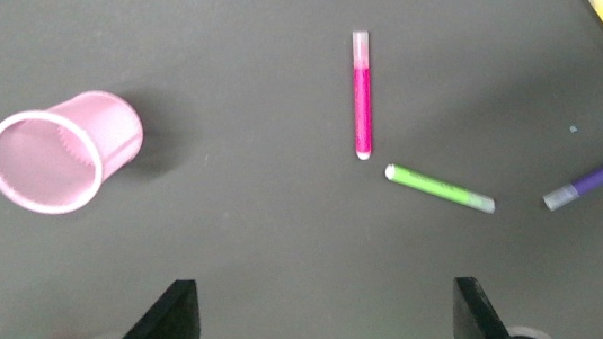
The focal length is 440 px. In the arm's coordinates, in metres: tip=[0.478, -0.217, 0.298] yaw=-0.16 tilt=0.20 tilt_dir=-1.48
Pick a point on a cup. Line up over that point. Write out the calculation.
Cup: at (54, 154)
Spot straight below the gripper: (329, 118)
Error right in the picture ~ -0.273 m
Error up in the picture ~ -0.022 m
Picture right, in the arm's axes = (cos(yaw), sin(yaw)) = (cos(-0.16), sin(-0.16)) = (0.987, -0.159)
Picture up, in the arm's axes = (-sin(yaw), cos(yaw)) = (0.159, 0.987)
Move = error right * picture right + error up * picture up = -0.273 * (0.987, -0.159) + (-0.022) * (0.159, 0.987) = (-0.273, 0.022) m
Goal = tip + move = (0.478, -0.217) + (-0.273, 0.022) = (0.205, -0.195) m
Length of the move = sqrt((-0.273)**2 + 0.022**2) = 0.274 m
Lined up to begin with (within 0.02 m)? 0.274 >= 0.02, so no
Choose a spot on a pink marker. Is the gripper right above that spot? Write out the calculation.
Pink marker: at (360, 36)
Spot straight below the gripper: (329, 118)
Error right in the picture ~ 0.033 m
Error up in the picture ~ 0.084 m
Picture right, in the arm's axes = (cos(yaw), sin(yaw)) = (cos(-0.16), sin(-0.16)) = (0.987, -0.159)
Picture up, in the arm's axes = (-sin(yaw), cos(yaw)) = (0.159, 0.987)
Move = error right * picture right + error up * picture up = 0.033 * (0.987, -0.159) + 0.084 * (0.159, 0.987) = (0.046, 0.078) m
Goal = tip + move = (0.478, -0.217) + (0.046, 0.078) = (0.524, -0.139) m
Length of the move = sqrt(0.046**2 + 0.078**2) = 0.091 m
Lined up (within 0.02 m)? 0.091 >= 0.02, so no
